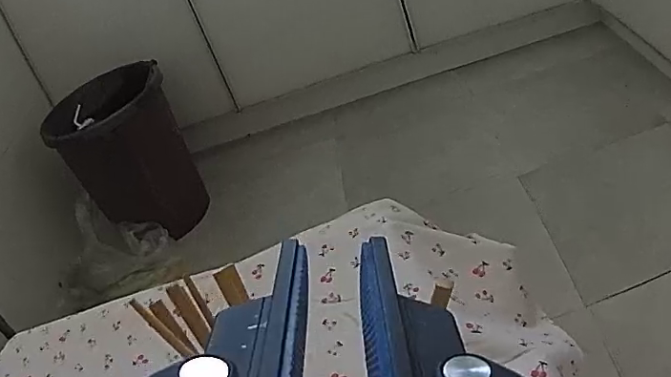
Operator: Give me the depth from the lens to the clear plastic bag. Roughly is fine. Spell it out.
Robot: Thirty-nine inches.
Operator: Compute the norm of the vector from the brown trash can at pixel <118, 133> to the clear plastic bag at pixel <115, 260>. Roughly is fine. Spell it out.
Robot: Nine inches.
